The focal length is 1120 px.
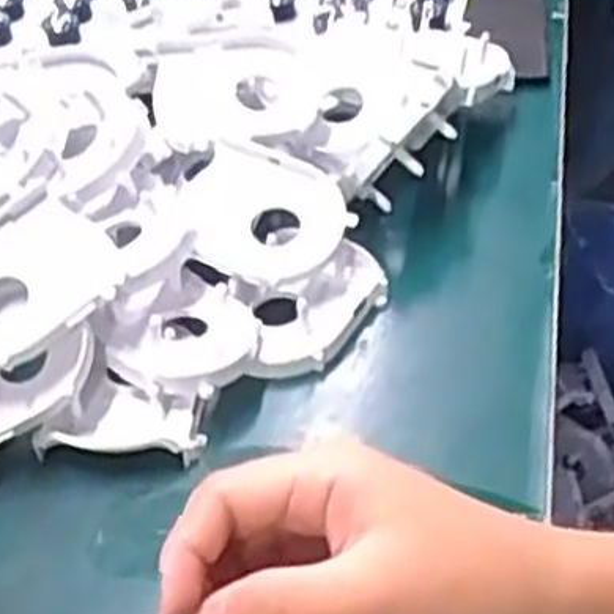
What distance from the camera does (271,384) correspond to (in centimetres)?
49.8

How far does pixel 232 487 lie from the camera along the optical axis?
1.053 feet

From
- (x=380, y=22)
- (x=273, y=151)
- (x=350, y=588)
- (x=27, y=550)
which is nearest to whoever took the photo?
(x=350, y=588)

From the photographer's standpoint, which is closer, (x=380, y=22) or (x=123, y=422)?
(x=123, y=422)

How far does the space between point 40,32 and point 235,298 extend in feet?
0.925

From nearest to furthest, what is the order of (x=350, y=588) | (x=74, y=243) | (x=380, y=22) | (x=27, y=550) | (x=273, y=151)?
(x=350, y=588)
(x=27, y=550)
(x=74, y=243)
(x=273, y=151)
(x=380, y=22)

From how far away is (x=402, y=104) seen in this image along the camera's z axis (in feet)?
1.861

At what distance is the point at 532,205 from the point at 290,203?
0.417 feet

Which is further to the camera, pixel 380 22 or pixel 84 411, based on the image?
pixel 380 22

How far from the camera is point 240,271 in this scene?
51.0 centimetres

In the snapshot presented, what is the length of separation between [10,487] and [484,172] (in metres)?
0.302

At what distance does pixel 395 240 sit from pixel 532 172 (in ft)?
0.282

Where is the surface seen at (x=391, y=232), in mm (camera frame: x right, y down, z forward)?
(42, -37, 568)

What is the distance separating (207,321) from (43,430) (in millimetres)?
85

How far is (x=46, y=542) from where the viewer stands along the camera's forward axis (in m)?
0.442

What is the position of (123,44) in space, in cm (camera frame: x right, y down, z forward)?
(-10.3, -14.6, 64.2)

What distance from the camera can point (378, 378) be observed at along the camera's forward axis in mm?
494

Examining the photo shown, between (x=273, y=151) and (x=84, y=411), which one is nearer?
(x=84, y=411)

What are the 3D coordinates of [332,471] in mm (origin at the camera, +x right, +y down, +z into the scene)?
(7, 47, 321)

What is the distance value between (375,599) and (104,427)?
0.201 m

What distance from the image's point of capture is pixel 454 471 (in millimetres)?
454

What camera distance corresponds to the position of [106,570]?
0.434 m

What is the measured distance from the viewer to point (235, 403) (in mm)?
492
